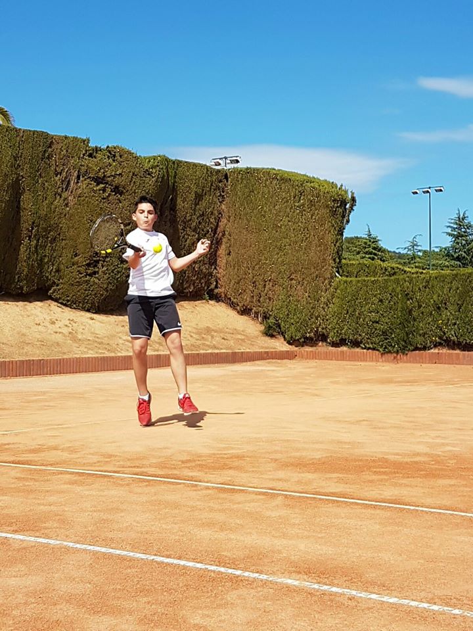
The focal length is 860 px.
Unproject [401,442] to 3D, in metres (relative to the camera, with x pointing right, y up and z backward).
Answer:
(1.33, -1.02, -6.97)

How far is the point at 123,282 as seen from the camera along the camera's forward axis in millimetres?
21438

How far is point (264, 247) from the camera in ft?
77.3

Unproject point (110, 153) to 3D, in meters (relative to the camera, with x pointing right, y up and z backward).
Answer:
(-3.11, 3.98, -21.27)

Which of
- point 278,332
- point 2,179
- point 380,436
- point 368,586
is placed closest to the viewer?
point 368,586

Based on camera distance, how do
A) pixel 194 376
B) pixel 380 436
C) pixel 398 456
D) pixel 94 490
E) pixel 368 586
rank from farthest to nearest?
pixel 194 376 → pixel 380 436 → pixel 398 456 → pixel 94 490 → pixel 368 586

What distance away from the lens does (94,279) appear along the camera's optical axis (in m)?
20.9

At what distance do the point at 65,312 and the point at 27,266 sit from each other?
1.40 m

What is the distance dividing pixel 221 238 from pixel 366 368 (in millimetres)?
7541

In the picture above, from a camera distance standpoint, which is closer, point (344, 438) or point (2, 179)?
point (344, 438)

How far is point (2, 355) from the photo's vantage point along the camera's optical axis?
16641 millimetres

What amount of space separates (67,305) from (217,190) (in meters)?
6.02

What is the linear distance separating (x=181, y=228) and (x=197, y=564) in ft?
67.6

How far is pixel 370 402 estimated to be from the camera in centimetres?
1059

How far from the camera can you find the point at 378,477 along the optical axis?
17.7 ft

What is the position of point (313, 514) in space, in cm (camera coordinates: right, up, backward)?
(38, -100, -434)

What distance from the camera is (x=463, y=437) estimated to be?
7234 mm

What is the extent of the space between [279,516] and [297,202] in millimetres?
19076

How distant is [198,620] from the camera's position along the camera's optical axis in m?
2.83

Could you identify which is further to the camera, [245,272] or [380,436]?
[245,272]

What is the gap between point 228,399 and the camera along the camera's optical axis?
11.0 m

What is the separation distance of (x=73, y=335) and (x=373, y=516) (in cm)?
1538
